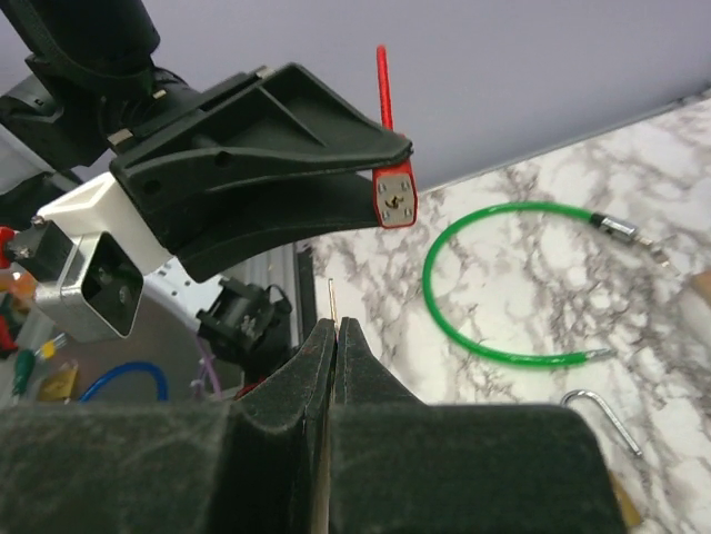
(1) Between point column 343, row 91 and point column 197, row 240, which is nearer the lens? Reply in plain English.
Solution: Point column 197, row 240 is closer.
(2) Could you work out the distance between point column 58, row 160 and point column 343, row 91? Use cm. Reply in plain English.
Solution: I'd say 44.4 centimetres.
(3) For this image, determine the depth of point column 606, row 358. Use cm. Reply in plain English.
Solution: I'd say 47.6 centimetres.
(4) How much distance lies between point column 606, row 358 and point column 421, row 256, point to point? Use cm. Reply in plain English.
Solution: Somewhere around 27.8 centimetres.
